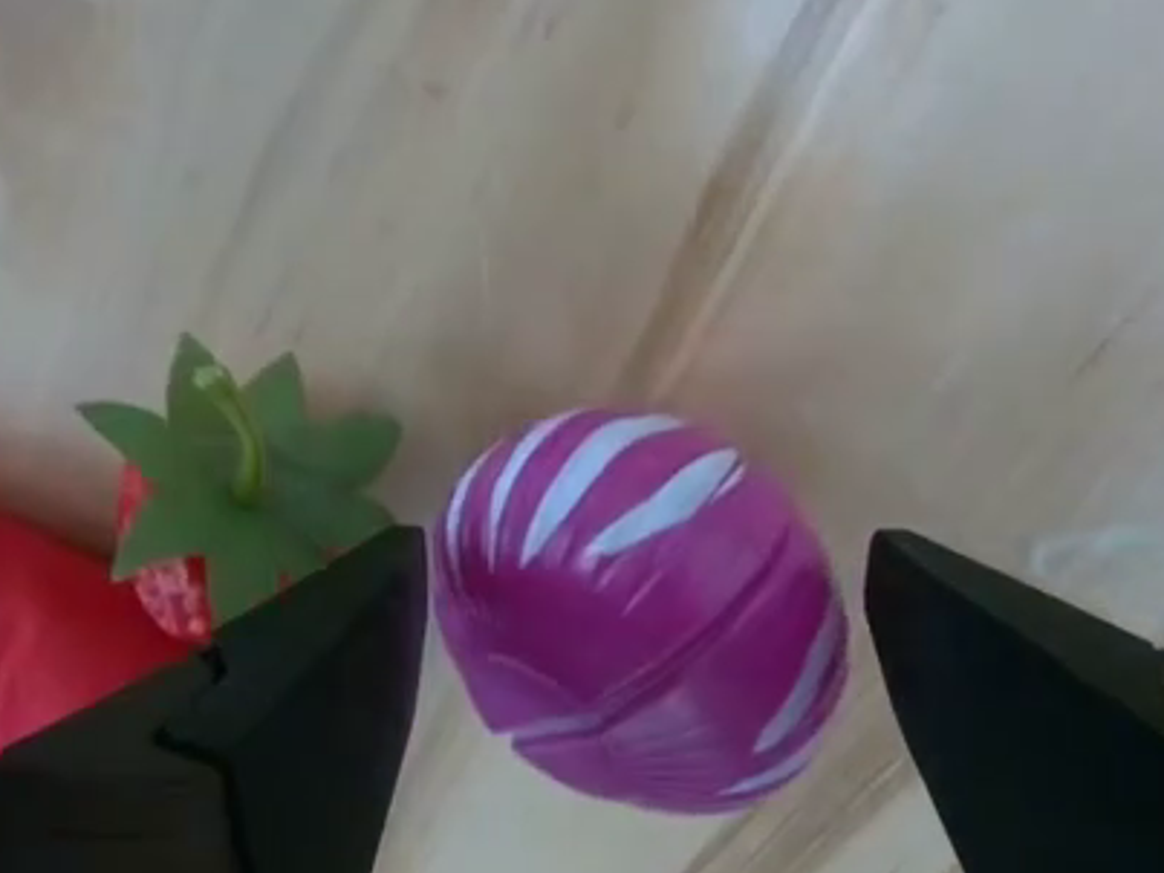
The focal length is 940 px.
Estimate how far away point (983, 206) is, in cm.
13.5
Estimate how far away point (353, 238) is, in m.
0.135
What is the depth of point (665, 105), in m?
0.130
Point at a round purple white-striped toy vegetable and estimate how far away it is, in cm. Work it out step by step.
Pixel: (631, 605)
Edges: (532, 423), (750, 805)
Apparent size = sqrt((750 - 532)^2 + (805 - 423)^2) = 440 px
Physical size ≈ 5.4 cm
Depth = focal length * physical size / apparent size = 940 * 5.4 / 440 = 11.5 cm
